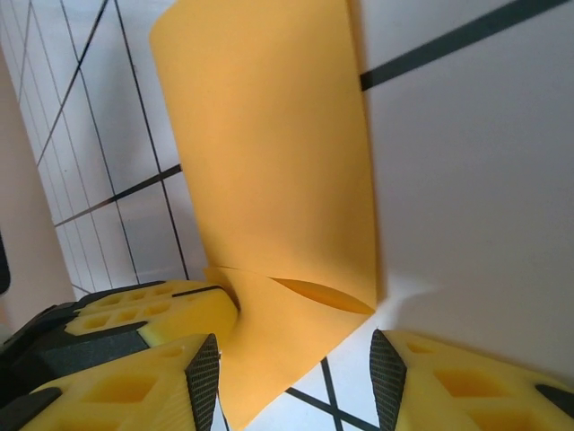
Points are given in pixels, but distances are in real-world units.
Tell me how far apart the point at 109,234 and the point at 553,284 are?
318 millimetres

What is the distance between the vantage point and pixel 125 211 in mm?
257

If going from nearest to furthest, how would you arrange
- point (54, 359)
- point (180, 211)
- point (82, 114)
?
1. point (54, 359)
2. point (180, 211)
3. point (82, 114)

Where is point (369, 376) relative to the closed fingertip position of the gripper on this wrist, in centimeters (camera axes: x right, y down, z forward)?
(2.3, 1.3, 1.3)

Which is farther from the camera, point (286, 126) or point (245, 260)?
point (245, 260)

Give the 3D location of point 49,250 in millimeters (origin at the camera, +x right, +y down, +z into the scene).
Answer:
(-410, 55, 607)

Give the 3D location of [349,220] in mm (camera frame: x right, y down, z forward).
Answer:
(17, 0, 97)

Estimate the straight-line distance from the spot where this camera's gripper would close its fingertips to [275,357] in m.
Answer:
0.05

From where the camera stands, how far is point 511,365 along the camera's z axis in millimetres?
73

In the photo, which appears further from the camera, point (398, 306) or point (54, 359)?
point (54, 359)

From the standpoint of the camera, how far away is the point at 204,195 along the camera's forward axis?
0.15 meters

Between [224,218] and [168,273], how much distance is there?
95mm

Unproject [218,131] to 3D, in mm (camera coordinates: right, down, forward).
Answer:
(-26, -33, 132)

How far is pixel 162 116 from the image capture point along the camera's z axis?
0.17 m

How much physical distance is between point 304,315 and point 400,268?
1.68 inches

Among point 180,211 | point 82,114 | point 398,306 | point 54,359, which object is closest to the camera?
point 398,306

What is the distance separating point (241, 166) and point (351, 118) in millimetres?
51

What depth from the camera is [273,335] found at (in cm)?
13.7

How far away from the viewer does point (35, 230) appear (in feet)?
1.96

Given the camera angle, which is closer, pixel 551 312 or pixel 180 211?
pixel 551 312

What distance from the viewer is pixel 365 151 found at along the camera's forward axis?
88 millimetres

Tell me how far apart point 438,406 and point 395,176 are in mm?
48

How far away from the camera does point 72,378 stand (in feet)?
0.22

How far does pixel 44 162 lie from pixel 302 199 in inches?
21.39

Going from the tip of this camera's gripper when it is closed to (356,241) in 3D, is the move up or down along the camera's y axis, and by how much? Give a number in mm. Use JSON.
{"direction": "up", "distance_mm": 28}

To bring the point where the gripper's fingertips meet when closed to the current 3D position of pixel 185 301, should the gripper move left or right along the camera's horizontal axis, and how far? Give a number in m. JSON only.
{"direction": "left", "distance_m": 0.044}

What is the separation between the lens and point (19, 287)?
581mm
